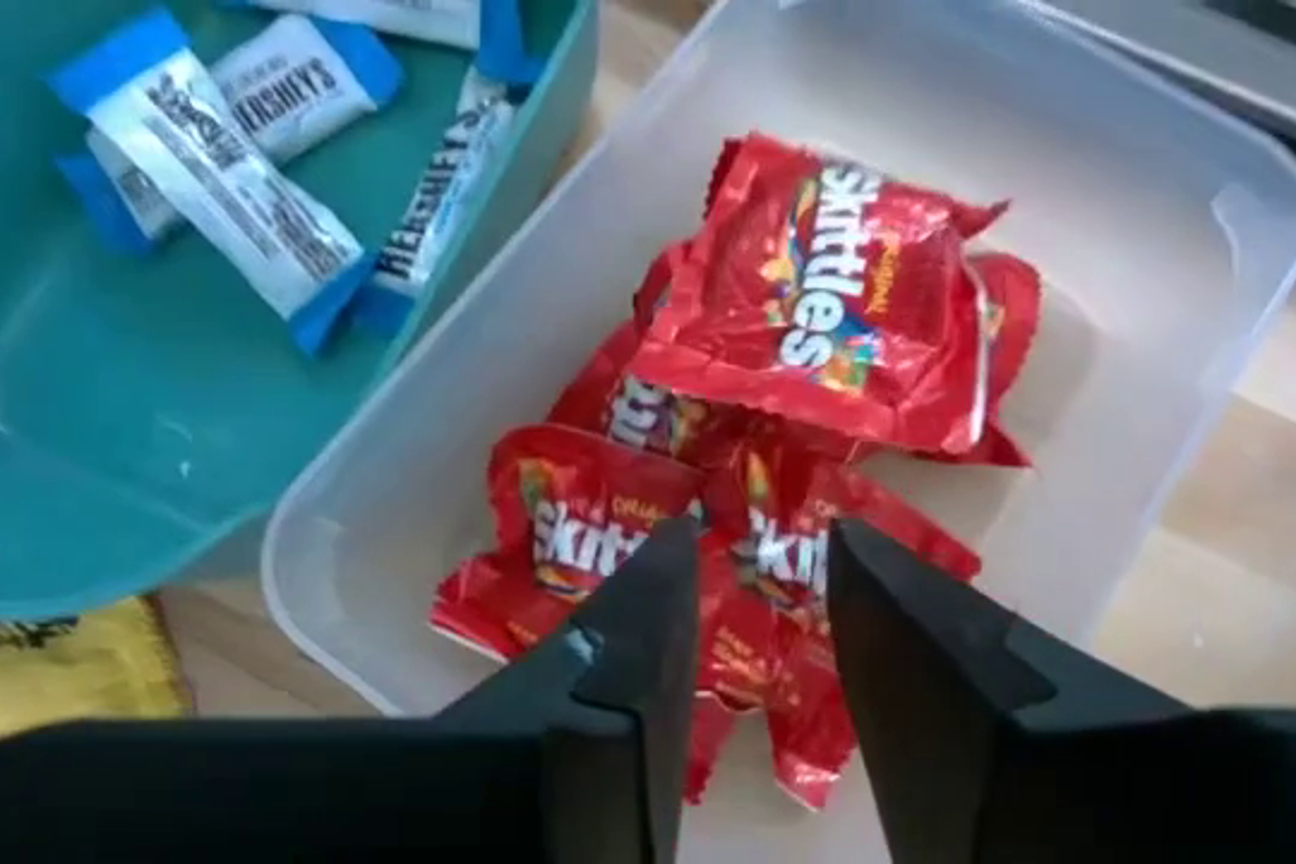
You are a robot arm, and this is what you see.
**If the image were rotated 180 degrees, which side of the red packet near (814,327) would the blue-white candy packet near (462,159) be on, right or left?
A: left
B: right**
B

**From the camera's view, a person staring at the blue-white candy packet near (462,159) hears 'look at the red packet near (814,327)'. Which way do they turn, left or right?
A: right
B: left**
A

